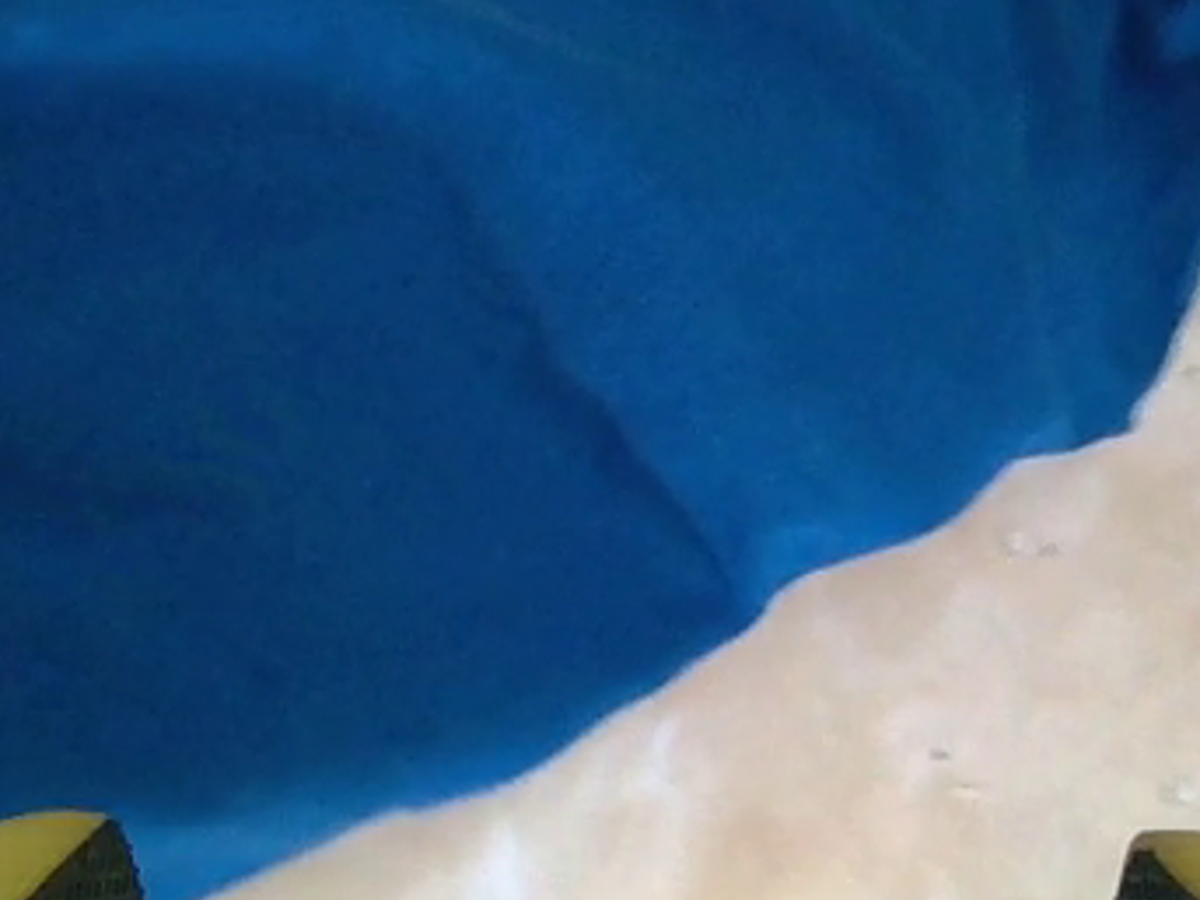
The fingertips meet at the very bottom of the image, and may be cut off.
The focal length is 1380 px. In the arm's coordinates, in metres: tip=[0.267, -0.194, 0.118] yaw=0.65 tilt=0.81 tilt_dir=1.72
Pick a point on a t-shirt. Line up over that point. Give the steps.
T-shirt: at (306, 131)
Where the gripper would land: (321, 818)
Offset right in the picture ≈ -0.010 m
Offset up in the picture ≈ 0.081 m
Picture right, in the arm's axes = (cos(yaw), sin(yaw)) = (cos(0.65), sin(0.65)) = (0.796, 0.605)
Picture up, in the arm's axes = (-sin(yaw), cos(yaw)) = (-0.605, 0.796)
Move = offset right × picture right + offset up × picture up = -0.010 × (0.796, 0.605) + 0.081 × (-0.605, 0.796) = (-0.057, 0.058) m
Target = tip + move = (0.267, -0.194) + (-0.057, 0.058) = (0.210, -0.136) m
Distance to move = √((-0.057)² + 0.058²) = 0.081 m
Lined up before moving (within 0.02 m)? 0.081 ≥ 0.02, so no
